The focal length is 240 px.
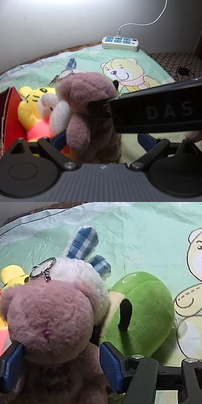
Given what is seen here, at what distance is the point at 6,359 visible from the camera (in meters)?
0.099

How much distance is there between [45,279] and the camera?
190mm

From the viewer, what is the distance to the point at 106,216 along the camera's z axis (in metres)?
0.458

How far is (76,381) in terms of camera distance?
176mm

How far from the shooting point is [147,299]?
21.9 centimetres

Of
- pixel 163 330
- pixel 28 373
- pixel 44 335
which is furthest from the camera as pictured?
pixel 163 330

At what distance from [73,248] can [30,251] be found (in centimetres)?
27.9

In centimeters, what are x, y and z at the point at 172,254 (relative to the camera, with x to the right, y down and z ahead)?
(10.6, -6.8, 34.1)

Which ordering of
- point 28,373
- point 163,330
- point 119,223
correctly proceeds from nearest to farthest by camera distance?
point 28,373 → point 163,330 → point 119,223

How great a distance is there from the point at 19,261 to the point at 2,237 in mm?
166

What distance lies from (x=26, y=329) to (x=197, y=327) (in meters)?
0.192

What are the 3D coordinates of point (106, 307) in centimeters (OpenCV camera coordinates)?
(0.5, 0.4, 22.4)

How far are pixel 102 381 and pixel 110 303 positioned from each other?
0.248 feet

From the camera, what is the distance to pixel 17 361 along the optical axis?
11.2 cm

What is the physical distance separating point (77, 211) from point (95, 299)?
1.205 feet

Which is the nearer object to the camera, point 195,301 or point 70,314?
point 70,314

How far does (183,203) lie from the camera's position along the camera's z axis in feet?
1.261

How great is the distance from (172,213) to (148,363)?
0.359 meters

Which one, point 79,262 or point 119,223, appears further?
point 119,223

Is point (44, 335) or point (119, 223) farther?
point (119, 223)

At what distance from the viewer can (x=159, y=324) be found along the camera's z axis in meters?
0.223

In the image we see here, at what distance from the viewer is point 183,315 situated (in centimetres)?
27.6

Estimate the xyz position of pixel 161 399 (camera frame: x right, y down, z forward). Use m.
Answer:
(0.062, 0.096, 0.225)
